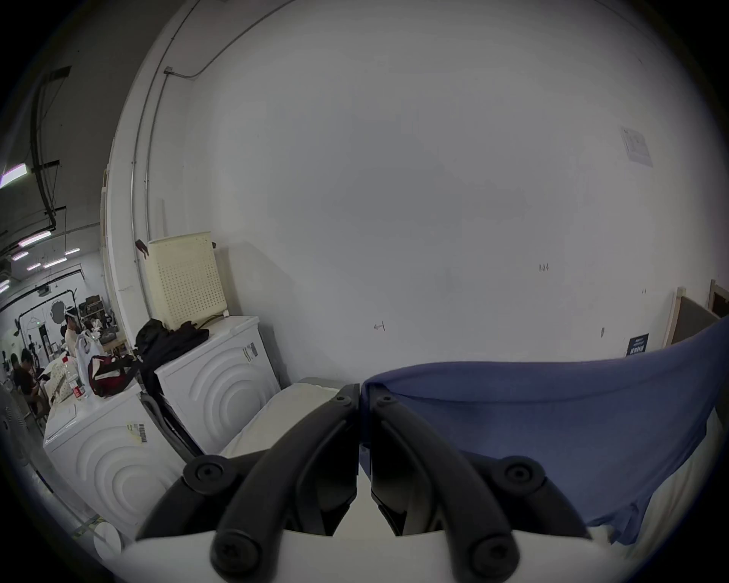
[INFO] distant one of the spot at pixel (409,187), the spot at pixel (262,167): the spot at pixel (262,167)
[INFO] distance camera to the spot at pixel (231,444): 0.533 metres
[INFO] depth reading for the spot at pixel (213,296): 1.007 metres
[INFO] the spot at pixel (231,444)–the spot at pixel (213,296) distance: 0.790 metres
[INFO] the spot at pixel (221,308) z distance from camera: 1.049 metres
